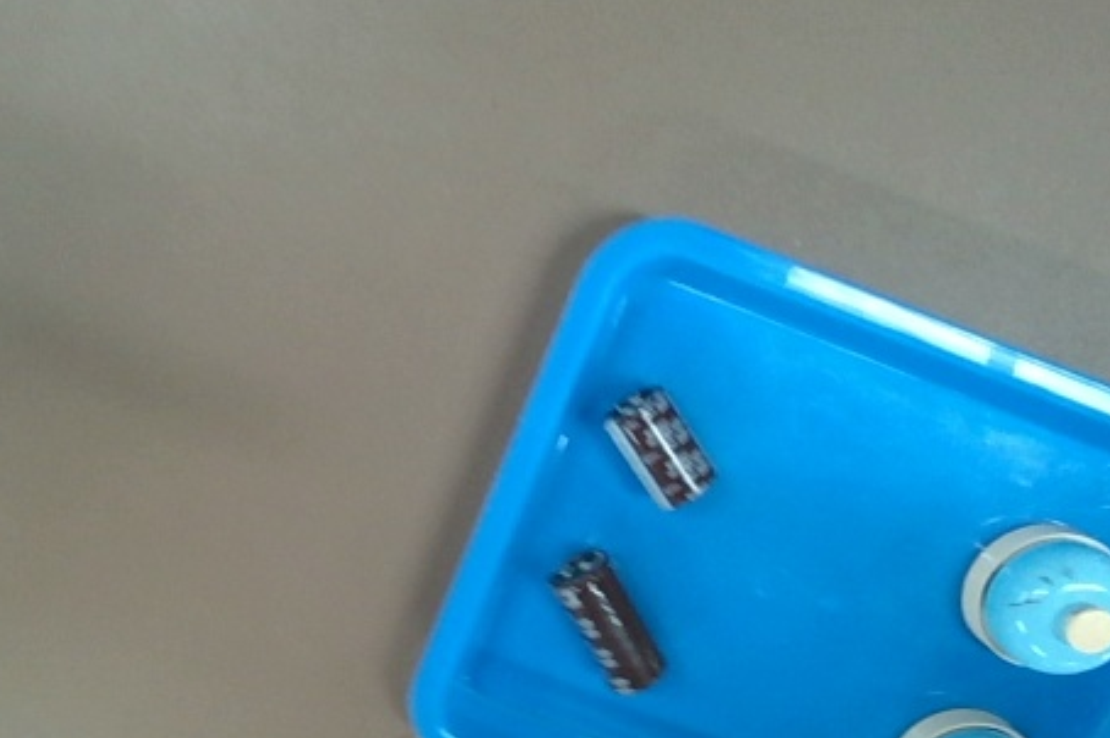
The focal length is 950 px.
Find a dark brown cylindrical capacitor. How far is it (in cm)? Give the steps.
Pixel: (588, 587)
Endpoints: (572, 558), (644, 686)
Span in the image = sqrt((644 - 572)^2 + (686 - 558)^2) = 147 px
Physical span ≈ 6.4 cm
Depth = focal length * physical span / span in the image = 950 * 6.4 / 147 = 41.4 cm
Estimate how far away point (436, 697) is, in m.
0.430
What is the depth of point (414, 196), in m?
0.407
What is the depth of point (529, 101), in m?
0.394
